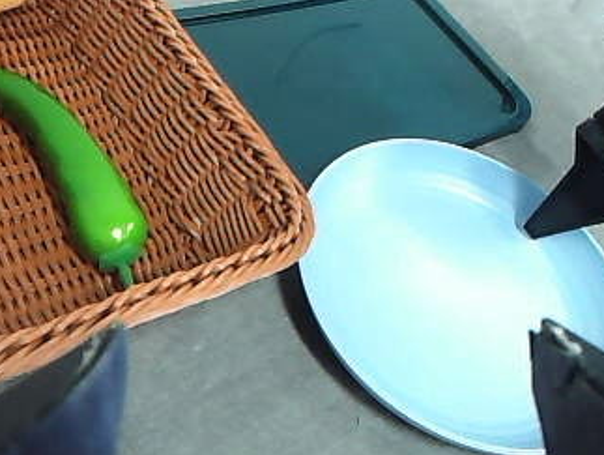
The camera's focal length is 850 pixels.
Camera-to-pepper near (47, 156) range? about 40.1 centimeters
For this image, determine the depth of the wicker basket near (210, 130). about 42.6 centimeters
Where along the depth axis is the surface at (131, 410), counting from the camera? about 37.3 centimeters
Depth-wise, the dark green tray near (365, 66) or the surface at (260, 349): which comes first? the surface at (260, 349)
Which is nearer to us in this shot, the surface at (575, 176) or the surface at (258, 32)? the surface at (575, 176)
From where this photo was taken, how far away is the surface at (73, 38)? about 48.5 centimeters
Which of the surface at (384, 334) and the surface at (85, 427) is at the front, depth-wise? the surface at (85, 427)
